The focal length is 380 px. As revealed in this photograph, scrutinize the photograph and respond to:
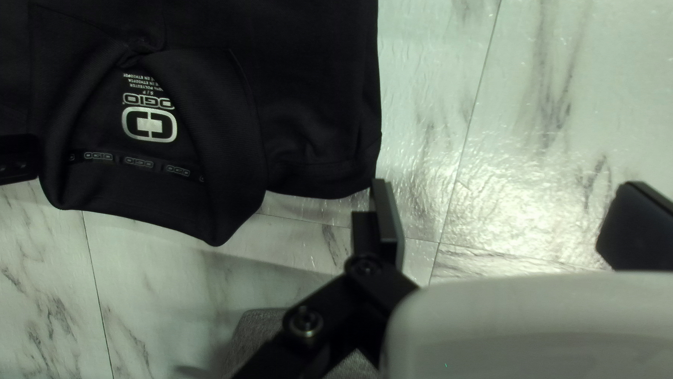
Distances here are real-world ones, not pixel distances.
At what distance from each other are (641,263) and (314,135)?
18.8 centimetres

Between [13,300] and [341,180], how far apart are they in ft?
1.24

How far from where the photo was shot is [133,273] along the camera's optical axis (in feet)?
1.16

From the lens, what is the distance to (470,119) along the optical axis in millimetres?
257

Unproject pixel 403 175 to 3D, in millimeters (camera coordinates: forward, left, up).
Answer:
(279, -48, 17)

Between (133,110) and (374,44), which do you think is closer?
(374,44)

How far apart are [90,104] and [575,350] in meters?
0.31

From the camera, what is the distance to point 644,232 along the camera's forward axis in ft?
0.41

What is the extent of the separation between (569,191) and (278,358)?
10.08 inches

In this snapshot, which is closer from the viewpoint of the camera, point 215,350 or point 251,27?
point 251,27

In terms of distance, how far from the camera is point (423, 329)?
68 mm

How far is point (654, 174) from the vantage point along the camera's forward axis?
0.25 m

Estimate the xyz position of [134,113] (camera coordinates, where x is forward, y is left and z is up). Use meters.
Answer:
(0.272, 0.147, 0.061)

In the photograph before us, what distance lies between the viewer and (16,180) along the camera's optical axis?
0.809ft

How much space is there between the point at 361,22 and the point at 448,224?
157 mm

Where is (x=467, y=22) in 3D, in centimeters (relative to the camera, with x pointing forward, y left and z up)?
(23.4, -8.1, 10.9)

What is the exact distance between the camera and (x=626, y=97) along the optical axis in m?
0.24

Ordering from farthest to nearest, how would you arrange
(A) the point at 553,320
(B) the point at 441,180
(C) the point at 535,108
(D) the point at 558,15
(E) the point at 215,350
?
1. (E) the point at 215,350
2. (B) the point at 441,180
3. (C) the point at 535,108
4. (D) the point at 558,15
5. (A) the point at 553,320

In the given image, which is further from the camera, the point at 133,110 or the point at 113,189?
the point at 113,189

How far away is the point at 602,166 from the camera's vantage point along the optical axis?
256 mm

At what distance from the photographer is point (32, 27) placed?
9.93 inches

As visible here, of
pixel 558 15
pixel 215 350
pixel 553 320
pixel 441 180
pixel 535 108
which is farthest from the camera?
pixel 215 350

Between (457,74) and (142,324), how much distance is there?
0.37 m
